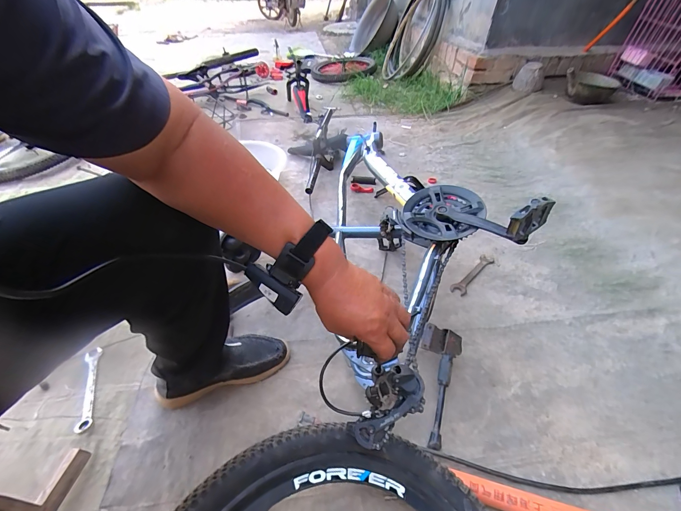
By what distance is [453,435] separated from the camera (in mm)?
590

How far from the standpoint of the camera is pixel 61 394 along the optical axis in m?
0.631

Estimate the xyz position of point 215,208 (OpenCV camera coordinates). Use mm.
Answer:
(-126, -47, 312)

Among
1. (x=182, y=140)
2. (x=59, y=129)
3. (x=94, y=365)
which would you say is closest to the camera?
(x=59, y=129)

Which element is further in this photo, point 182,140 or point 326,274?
point 326,274

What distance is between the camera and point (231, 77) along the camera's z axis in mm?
2160

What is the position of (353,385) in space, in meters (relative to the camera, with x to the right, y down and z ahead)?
(0.027, 0.279, 0.667)

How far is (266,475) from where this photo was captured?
419 millimetres

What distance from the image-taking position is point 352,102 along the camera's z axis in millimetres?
1915

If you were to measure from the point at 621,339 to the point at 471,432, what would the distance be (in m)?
0.439

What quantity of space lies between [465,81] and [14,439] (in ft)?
6.782

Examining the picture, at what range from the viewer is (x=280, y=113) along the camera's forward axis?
5.964ft

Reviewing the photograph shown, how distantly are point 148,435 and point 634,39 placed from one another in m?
2.200

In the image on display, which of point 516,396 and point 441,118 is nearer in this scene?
point 516,396

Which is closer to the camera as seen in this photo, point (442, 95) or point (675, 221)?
point (675, 221)

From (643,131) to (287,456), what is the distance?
1607 mm

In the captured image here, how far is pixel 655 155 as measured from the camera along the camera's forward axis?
105.2cm

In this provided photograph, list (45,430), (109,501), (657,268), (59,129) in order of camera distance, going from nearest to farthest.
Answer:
(59,129) → (109,501) → (45,430) → (657,268)

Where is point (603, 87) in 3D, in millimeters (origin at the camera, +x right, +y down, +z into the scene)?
(1078, -689, 1272)

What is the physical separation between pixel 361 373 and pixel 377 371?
0.162m

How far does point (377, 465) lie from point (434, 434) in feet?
0.530

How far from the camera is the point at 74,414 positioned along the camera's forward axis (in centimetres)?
60.9

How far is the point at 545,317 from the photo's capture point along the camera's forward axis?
77.5 cm
